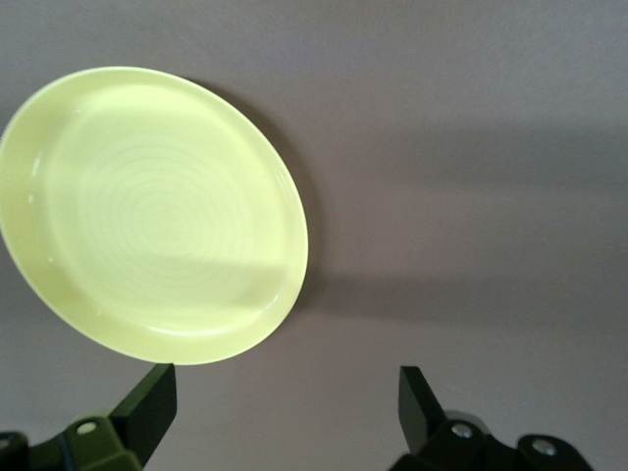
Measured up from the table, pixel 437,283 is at 0.00 metres.
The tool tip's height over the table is 0.08 metres.
